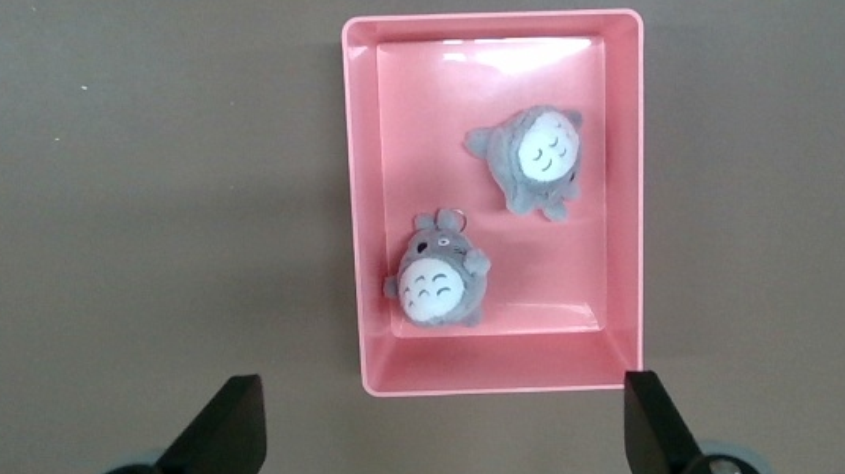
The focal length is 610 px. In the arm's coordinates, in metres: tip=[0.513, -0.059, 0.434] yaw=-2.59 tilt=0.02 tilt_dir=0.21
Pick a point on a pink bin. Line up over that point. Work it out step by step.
Pink bin: at (429, 79)
Where the gripper would land: (476, 172)
Gap right in the picture ≈ -0.044 m
Gap up in the picture ≈ 0.091 m
Picture right, in the arm's axes = (cos(yaw), sin(yaw)) = (cos(-2.59), sin(-2.59)) = (-0.852, -0.524)
Picture up, in the arm's axes = (-sin(yaw), cos(yaw)) = (0.524, -0.852)
Move = gap right × picture right + gap up × picture up = -0.044 × (-0.852, -0.524) + 0.091 × (0.524, -0.852) = (0.085, -0.054) m
New position = tip + move = (0.513, -0.059) + (0.085, -0.054) = (0.598, -0.113) m
Length of the move = √(0.085² + (-0.054)²) = 0.101 m
Lined up before the move (within 0.02 m)? 0.101 ≥ 0.02, so no
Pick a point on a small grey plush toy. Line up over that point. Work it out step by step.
Small grey plush toy: at (440, 284)
Where the gripper would land: (476, 172)
Gap right in the picture ≈ -0.032 m
Gap up in the picture ≈ -0.090 m
Picture right, in the arm's axes = (cos(yaw), sin(yaw)) = (cos(-2.59), sin(-2.59)) = (-0.852, -0.524)
Picture up, in the arm's axes = (-sin(yaw), cos(yaw)) = (0.524, -0.852)
Move = gap right × picture right + gap up × picture up = -0.032 × (-0.852, -0.524) + (-0.090) × (0.524, -0.852) = (-0.020, 0.093) m
New position = tip + move = (0.513, -0.059) + (-0.020, 0.093) = (0.493, 0.034) m
Length of the move = √((-0.020)² + 0.093²) = 0.095 m
Lined up before the move (within 0.02 m)? 0.095 ≥ 0.02, so no
